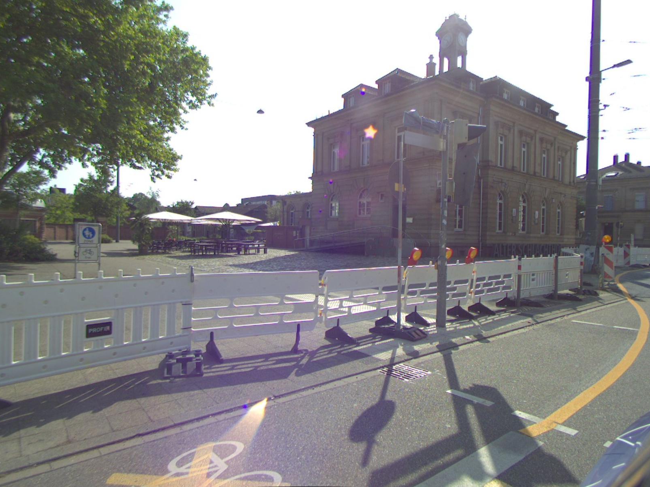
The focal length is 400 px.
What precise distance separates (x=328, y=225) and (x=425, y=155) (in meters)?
10.2

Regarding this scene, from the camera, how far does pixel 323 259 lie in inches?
869

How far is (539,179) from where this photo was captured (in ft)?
103

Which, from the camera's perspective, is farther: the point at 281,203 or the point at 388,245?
the point at 281,203

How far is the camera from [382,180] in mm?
27375

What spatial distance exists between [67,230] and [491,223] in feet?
147

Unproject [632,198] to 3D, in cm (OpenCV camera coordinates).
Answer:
(4190, -594, 5713)

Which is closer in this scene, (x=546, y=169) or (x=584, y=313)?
(x=584, y=313)

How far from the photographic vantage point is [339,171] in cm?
3055

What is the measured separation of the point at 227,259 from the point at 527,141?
932 inches

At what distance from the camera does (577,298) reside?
10.6 m

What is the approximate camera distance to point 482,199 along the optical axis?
27.5 m

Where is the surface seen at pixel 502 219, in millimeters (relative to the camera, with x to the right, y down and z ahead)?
(12377, -1641, 28799)

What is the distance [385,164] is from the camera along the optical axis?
1058 inches

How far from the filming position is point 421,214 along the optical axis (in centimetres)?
2479

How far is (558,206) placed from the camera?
110 ft

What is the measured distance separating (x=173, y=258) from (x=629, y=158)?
6674cm

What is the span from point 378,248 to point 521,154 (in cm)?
1341

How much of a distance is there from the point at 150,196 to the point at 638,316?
74.9 metres

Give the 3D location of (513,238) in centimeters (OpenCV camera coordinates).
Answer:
(1333, -34, 2922)

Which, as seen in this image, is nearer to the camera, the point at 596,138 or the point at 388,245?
the point at 596,138

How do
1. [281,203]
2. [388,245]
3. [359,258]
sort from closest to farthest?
[359,258] → [388,245] → [281,203]

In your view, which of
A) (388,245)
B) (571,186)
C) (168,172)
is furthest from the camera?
(571,186)
